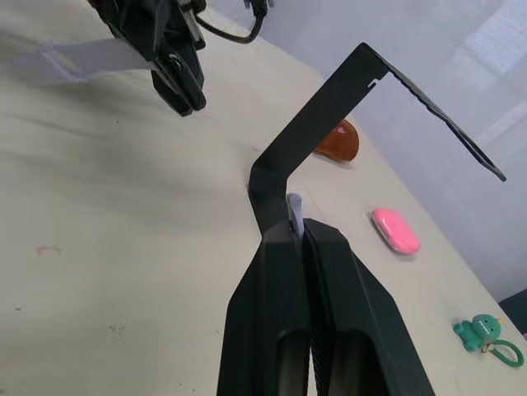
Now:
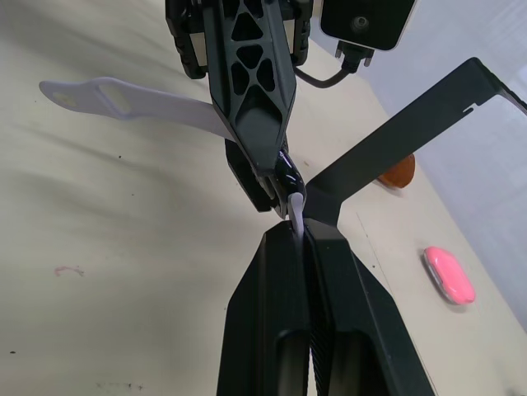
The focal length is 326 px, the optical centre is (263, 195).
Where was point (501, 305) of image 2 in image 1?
[448, 252]
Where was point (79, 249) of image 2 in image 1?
[55, 234]
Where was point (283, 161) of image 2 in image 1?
moved
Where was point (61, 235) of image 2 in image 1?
[38, 225]
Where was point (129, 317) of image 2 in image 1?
[105, 282]
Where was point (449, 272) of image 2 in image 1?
[393, 227]
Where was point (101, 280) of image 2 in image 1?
[78, 257]
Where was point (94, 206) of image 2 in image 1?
[63, 200]
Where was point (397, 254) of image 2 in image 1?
[346, 218]
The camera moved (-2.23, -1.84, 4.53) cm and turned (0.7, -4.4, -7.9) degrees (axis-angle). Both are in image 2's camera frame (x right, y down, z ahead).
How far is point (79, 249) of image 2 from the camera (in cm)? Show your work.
Same point in image 1: (55, 234)
Lens distortion: small
Corrected for the turn = (55, 234) rotated by (-0.7, 4.4, 7.9) degrees = (85, 210)
Parallax in y = 210 - 249 = -39 px
Pixels from centre = 210 - 195 = 15 px
Depth = (focal length × move down - pixels from centre × move ahead) / parallax = (326 × (-1.84) - 15 × 4.53) / (-39) = (-599.84 - 67.95) / (-39) = -667.79 / (-39) = 17.1 cm
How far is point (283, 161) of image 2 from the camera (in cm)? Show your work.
Same point in image 1: it moved, so can't triangulate
Estimated depth ≈ 10.1 cm
